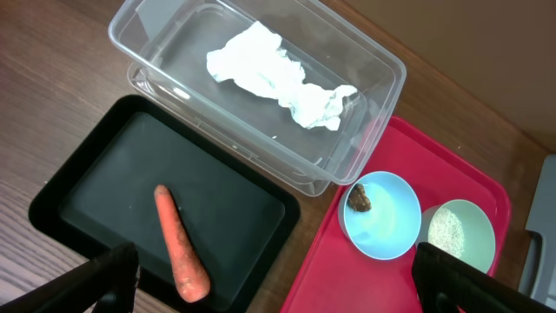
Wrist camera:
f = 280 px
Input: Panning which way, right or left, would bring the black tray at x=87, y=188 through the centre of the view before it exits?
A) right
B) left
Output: B
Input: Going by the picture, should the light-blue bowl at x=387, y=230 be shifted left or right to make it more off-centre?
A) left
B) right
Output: B
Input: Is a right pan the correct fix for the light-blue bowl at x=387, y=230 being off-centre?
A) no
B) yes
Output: B
